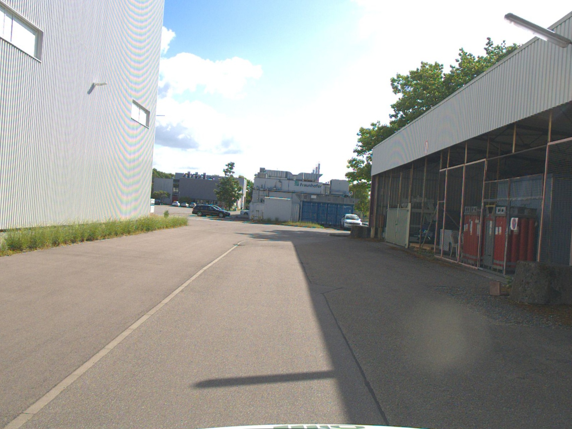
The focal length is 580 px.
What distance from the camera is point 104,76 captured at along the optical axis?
26.5 meters

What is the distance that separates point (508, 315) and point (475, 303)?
1.22 metres

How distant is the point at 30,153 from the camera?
64.1 feet

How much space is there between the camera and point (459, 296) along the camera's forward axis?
1139 centimetres

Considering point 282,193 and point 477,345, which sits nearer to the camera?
point 477,345

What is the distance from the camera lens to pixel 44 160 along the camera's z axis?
2065cm

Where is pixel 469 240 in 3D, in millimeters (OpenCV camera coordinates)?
(6072, 809, 19028)

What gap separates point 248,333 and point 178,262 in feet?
27.6

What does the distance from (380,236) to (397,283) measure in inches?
863

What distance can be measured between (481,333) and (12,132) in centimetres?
1569

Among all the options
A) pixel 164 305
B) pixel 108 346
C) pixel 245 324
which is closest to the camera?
pixel 108 346

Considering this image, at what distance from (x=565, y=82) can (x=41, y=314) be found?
10765 millimetres

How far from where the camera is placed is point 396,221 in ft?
99.6

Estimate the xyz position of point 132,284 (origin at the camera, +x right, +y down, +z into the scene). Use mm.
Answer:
(-2869, 1240, 10777)

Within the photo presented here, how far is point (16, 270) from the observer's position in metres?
10.9

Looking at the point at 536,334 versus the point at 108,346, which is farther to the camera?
the point at 536,334

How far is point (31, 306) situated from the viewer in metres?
7.94

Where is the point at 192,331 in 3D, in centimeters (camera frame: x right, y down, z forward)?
(-118, 141, 734)

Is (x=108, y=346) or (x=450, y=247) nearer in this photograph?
(x=108, y=346)

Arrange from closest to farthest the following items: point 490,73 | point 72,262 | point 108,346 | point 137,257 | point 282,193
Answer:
point 108,346, point 72,262, point 137,257, point 490,73, point 282,193

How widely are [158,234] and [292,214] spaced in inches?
1689

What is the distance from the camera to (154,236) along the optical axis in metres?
24.7

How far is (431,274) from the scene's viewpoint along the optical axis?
15.6 metres
